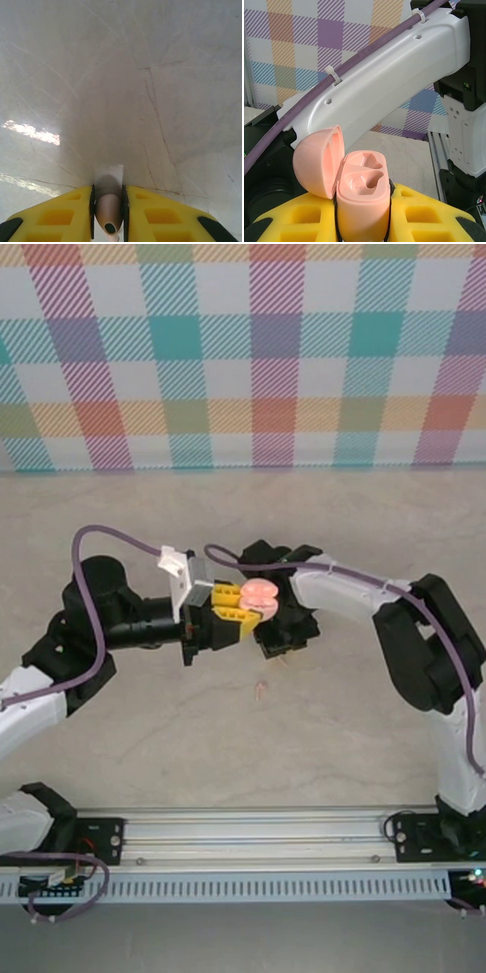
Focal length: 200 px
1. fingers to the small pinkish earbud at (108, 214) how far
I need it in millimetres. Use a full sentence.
Distance from the claw tips to the small pinkish earbud at (108, 214) is estimated at 10 millimetres.
